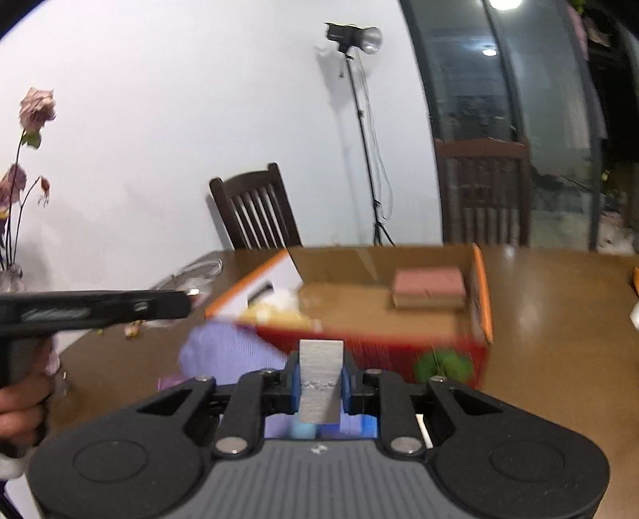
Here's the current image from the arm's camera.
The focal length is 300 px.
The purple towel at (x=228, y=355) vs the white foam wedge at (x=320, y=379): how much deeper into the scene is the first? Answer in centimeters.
13.5 cm.
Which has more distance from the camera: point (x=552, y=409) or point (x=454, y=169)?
Point (x=454, y=169).
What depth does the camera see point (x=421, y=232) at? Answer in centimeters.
188.3 cm.
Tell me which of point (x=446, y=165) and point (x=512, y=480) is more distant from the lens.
Point (x=446, y=165).
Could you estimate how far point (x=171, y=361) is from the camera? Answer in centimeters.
39.9 cm.
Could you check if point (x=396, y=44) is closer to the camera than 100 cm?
No.
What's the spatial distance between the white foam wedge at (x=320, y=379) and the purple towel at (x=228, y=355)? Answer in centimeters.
16.1 cm.
